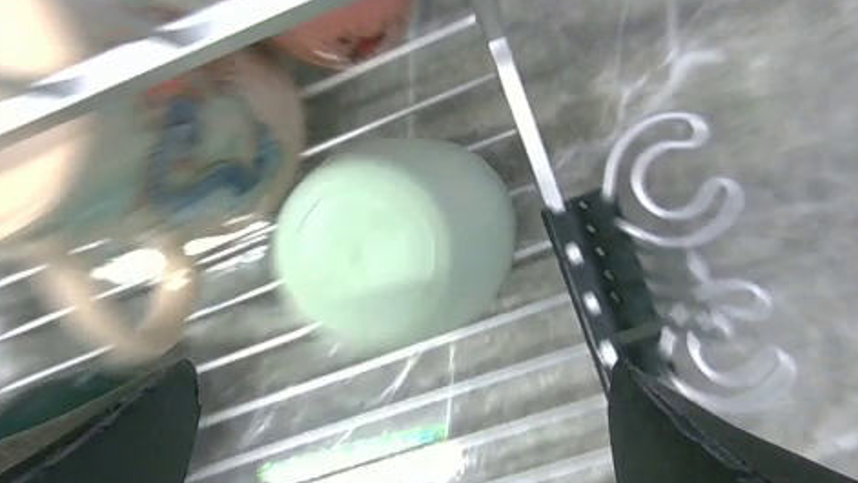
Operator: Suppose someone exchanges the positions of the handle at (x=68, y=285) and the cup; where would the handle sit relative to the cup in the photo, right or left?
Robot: right
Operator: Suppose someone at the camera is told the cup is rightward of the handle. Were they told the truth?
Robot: yes
